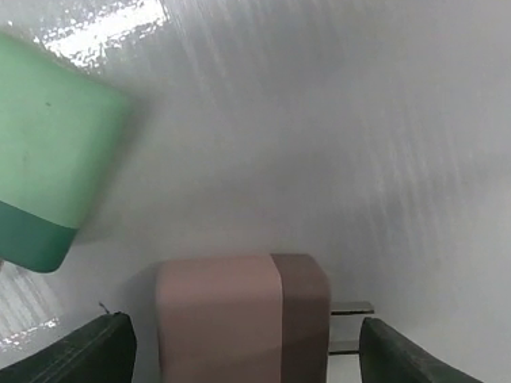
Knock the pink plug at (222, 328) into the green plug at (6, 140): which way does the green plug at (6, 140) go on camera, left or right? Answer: left
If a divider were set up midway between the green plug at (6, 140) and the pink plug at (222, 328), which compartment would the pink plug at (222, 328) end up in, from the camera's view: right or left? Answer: right
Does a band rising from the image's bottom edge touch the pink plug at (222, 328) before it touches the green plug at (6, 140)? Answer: yes
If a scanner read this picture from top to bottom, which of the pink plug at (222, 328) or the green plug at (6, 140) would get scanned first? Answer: the green plug
